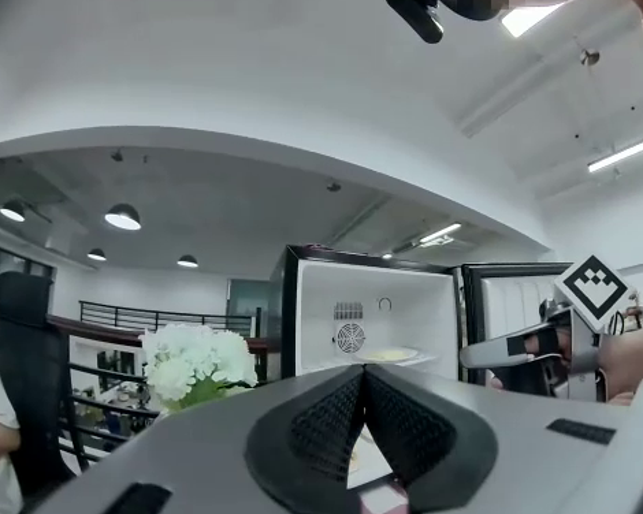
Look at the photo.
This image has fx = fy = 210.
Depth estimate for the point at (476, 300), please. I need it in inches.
About 14.6 inches from the camera.

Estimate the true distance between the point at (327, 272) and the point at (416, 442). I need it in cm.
About 32.6 centimetres apart.

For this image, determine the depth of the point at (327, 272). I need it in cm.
The depth is 37.9 centimetres.

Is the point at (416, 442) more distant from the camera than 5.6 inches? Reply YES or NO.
NO

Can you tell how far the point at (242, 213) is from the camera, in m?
Approximately 3.658 metres.

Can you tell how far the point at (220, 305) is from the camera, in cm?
Maybe 543.0 centimetres.

